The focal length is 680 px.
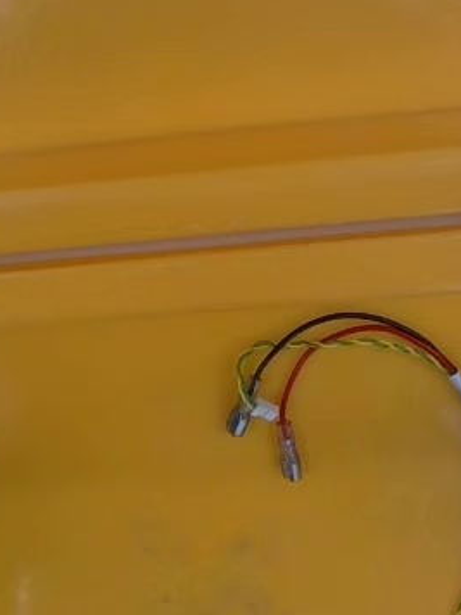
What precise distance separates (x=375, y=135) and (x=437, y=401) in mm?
102

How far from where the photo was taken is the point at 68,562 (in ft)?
0.852

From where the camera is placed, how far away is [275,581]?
266 millimetres

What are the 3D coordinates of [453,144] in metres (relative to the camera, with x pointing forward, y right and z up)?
(0.163, 0.051, 0.037)

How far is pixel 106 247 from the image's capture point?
0.162 meters

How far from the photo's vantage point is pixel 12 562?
259mm

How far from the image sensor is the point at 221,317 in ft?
0.766

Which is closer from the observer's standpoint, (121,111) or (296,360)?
(121,111)

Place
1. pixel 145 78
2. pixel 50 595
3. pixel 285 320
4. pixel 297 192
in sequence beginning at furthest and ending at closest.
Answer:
pixel 50 595 → pixel 285 320 → pixel 145 78 → pixel 297 192

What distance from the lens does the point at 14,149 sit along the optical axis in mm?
213

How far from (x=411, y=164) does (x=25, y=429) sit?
0.162 meters

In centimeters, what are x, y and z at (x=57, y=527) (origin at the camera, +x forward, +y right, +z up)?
(25.5, -6.6, -8.5)

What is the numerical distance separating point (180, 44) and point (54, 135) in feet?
0.157

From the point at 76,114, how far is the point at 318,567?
0.617 feet

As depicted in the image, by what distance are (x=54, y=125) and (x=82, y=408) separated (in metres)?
0.098

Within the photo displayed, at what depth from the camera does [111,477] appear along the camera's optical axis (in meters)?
0.249

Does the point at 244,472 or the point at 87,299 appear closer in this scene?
the point at 87,299

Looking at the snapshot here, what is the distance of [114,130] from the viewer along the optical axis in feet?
0.699

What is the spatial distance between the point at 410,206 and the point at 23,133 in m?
0.122

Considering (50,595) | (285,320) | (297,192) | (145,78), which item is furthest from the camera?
(50,595)

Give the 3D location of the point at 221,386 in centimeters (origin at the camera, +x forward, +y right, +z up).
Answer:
(24.1, -0.3, -2.8)

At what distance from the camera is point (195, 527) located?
0.257 metres

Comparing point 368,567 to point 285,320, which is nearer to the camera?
point 285,320
